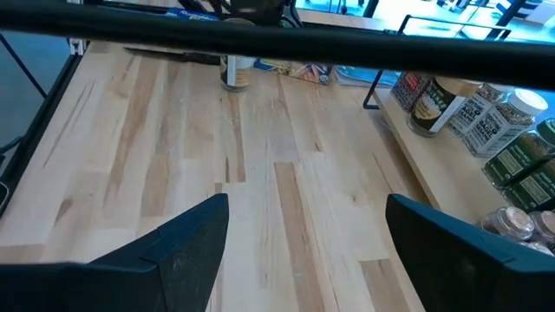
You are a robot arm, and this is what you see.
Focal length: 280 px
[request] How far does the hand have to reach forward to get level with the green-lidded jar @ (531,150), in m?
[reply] about 0.253 m
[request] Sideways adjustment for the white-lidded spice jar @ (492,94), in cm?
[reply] right by 30.3 cm
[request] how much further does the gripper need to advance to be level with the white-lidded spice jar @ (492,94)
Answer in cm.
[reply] about 33.0 cm
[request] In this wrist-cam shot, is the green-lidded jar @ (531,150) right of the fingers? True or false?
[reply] true
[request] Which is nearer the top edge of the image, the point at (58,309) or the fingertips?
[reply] the fingertips
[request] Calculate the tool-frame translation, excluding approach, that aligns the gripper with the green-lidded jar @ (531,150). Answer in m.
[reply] right by 0.318 m, then down by 0.064 m
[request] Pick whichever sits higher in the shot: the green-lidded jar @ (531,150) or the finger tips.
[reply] the green-lidded jar @ (531,150)
